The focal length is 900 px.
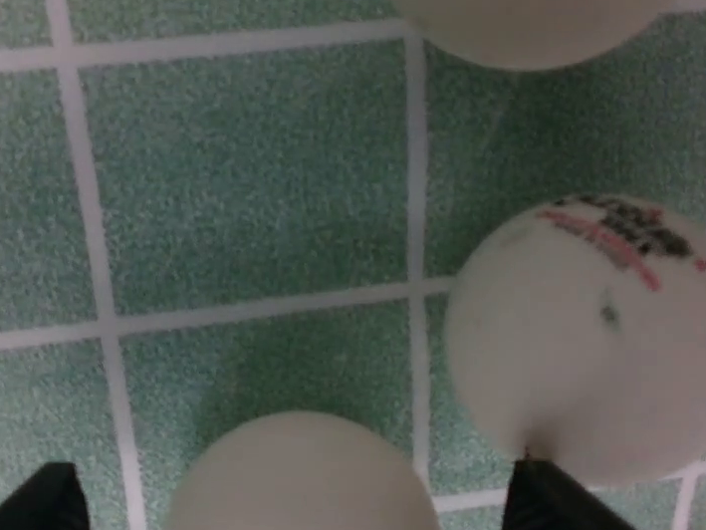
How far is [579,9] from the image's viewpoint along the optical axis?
114 mm

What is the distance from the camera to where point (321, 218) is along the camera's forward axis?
13.7 cm

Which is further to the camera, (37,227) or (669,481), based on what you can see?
(669,481)

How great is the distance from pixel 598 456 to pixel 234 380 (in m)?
0.06

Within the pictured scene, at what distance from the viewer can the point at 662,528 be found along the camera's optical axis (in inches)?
6.66

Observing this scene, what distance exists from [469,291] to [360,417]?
3.3cm

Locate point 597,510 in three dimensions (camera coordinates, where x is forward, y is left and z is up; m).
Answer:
(0.102, -0.027, -0.027)

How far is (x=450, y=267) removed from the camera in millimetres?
144

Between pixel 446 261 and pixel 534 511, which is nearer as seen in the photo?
pixel 534 511

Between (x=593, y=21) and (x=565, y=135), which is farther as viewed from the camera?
(x=565, y=135)

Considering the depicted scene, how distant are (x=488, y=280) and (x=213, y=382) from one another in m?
0.05

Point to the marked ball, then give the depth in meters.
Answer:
(604, 334), 0.115 meters

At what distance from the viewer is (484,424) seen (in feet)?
0.41

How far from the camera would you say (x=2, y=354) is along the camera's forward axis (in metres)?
0.13

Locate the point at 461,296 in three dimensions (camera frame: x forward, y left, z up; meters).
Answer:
(0.129, -0.015, -0.005)

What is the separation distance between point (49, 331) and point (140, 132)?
0.107ft

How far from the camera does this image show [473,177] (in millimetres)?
141

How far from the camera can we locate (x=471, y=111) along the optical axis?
138 mm
